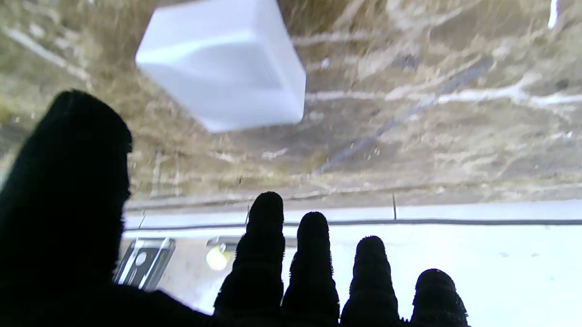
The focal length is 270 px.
**So how far away from us is point column 475, row 34 in this picture in cm? Round it.**
13 centimeters

**So how far away from us is point column 183, row 5 in this picture in cm? Round it.**
13 centimeters

**So how far away from us is point column 360, row 188 in this picture in cm? Round it.**
34 centimeters

